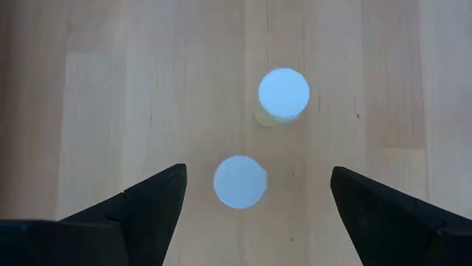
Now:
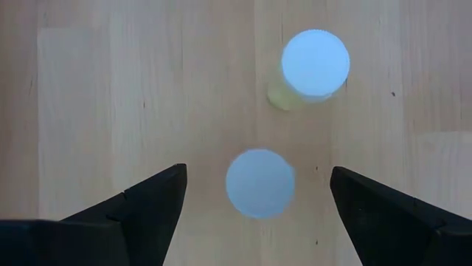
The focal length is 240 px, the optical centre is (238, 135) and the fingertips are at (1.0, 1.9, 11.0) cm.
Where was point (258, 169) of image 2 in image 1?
[238, 171]
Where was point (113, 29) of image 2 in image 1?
[128, 57]
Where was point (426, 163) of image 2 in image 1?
[386, 174]
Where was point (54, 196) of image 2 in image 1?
[70, 198]
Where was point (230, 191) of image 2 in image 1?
[217, 189]
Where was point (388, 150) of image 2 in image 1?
[353, 162]
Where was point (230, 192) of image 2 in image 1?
[217, 190]
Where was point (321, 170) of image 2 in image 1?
[298, 175]
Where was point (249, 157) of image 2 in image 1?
[232, 162]
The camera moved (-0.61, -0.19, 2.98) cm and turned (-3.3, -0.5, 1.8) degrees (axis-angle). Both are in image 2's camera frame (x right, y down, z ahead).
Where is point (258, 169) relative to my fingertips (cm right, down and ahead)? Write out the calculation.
Same point in image 1: (238, 171)
Lens distortion: small
Without the rotation = (238, 171) rotated by (3.3, 0.5, -1.8) degrees = (241, 157)
Parallax in x = 241 - 258 = -17 px
Pixels from centre = 241 - 238 = 3 px
Depth = (focal length * move right - pixels from centre * move ahead) / parallax = (240 * (-0.61) - 3 * 2.98) / (-17) = (-146.4 - 8.94) / (-17) = -155.34 / (-17) = 9.1 cm
Right of the camera = (x - centre x) * depth / focal length = (258 - 238) * 9.1 / 240 = 0.8 cm
Down from the camera = (y - centre y) * depth / focal length = (169 - 135) * 9.1 / 240 = 1.3 cm
From the fingertips = (right, down, depth) - fingertips = (0.8, 1.3, 9.1) - (1.0, 1.9, 11.0) = (-0.2, -0.6, -1.9) cm
Is that point where the fingertips would close? maybe
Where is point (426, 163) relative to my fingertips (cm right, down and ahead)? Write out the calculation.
Same point in image 1: (386, 174)
Lens distortion: small
Without the rotation = (386, 174) rotated by (3.3, 0.5, -1.8) degrees = (389, 155)
Parallax in x = 389 - 426 = -37 px
Pixels from centre = 389 - 238 = 151 px
Depth = (focal length * move right - pixels from centre * move ahead) / parallax = (240 * (-0.61) - 151 * 2.98) / (-37) = (-146.4 - 449.98) / (-37) = -596.38 / (-37) = 16.1 cm
Right of the camera ≈ 12.9 cm
Down from the camera ≈ 1.9 cm
From the fingertips = (right, down, depth) - fingertips = (12.9, 1.9, 16.1) - (1.0, 1.9, 11.0) = (11.9, 0.0, 5.1) cm
Is that point where the fingertips would close? no
